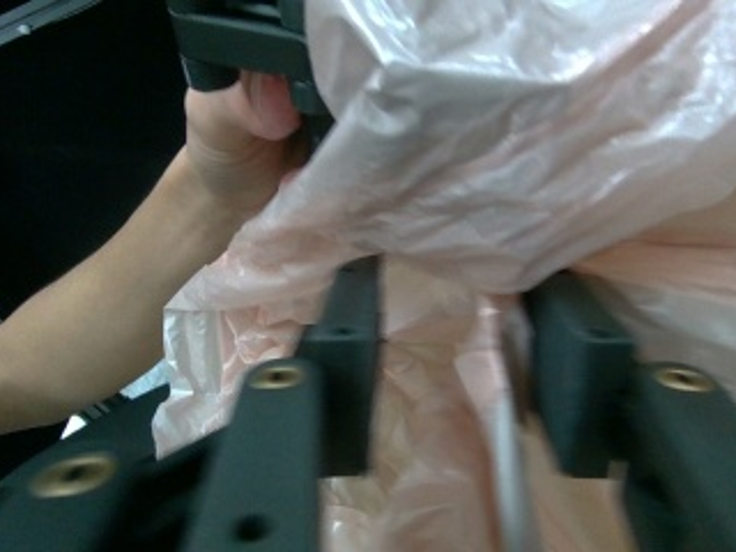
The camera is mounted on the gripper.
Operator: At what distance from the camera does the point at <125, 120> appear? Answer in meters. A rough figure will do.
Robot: 1.06 meters
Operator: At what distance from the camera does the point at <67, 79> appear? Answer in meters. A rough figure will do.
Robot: 1.00 meters
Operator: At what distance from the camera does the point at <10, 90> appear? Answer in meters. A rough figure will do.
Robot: 1.01 meters
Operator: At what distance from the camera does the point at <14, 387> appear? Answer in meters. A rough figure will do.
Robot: 0.31 meters
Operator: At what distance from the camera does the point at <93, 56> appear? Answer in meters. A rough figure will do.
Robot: 0.98 meters
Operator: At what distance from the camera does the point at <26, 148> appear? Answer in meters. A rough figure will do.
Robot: 1.08 meters
